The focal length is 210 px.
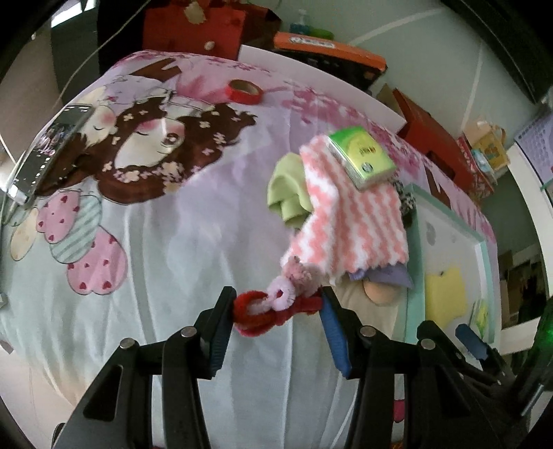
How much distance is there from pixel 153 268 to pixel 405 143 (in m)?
0.51

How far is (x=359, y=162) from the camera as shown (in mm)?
175

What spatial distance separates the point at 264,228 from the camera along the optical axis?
187 mm

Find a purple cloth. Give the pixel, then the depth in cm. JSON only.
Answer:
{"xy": [387, 276], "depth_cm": 16.8}

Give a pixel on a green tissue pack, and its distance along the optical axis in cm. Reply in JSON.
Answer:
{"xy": [363, 157], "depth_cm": 17.6}

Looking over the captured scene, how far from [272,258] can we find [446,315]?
0.22m

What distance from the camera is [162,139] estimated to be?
191 mm

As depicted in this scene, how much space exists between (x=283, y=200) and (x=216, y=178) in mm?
67

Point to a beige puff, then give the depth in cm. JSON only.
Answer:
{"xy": [380, 294], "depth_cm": 18.2}

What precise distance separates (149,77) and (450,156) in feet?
2.42

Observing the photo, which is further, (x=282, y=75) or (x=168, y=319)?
(x=282, y=75)

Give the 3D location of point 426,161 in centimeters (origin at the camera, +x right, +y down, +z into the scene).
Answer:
(35.7, -18.1, 38.5)

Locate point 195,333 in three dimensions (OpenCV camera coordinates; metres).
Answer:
(-0.031, 0.037, 0.073)

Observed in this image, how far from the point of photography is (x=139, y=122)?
19.0cm

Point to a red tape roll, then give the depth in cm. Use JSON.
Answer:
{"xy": [244, 92], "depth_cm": 24.8}

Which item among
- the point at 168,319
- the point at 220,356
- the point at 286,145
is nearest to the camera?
the point at 220,356

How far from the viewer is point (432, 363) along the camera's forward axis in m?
0.05

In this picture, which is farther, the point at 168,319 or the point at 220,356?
the point at 168,319

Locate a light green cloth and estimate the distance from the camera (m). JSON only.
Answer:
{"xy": [285, 193], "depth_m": 0.190}

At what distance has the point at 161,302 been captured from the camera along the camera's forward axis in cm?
13.8

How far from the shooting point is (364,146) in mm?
181

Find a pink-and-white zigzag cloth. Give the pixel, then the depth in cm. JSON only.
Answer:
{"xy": [349, 221], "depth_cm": 16.9}

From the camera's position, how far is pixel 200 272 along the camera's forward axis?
0.16 meters
